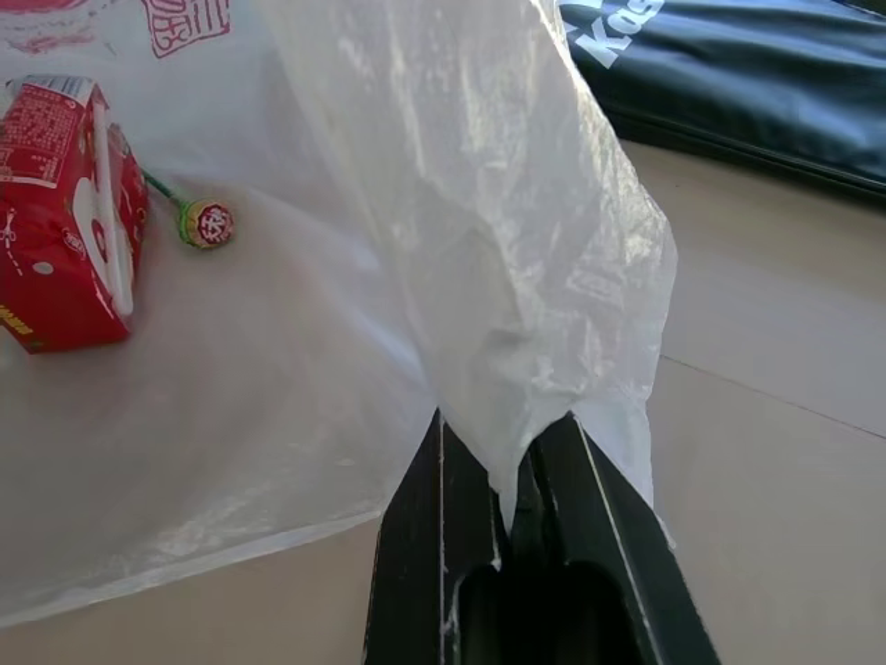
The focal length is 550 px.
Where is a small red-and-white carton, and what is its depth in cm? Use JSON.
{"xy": [62, 215], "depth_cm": 18.5}
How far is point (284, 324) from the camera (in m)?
0.230
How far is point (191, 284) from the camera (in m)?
0.242
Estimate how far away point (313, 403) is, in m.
0.210
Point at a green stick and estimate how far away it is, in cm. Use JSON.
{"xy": [204, 220], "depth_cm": 24.2}
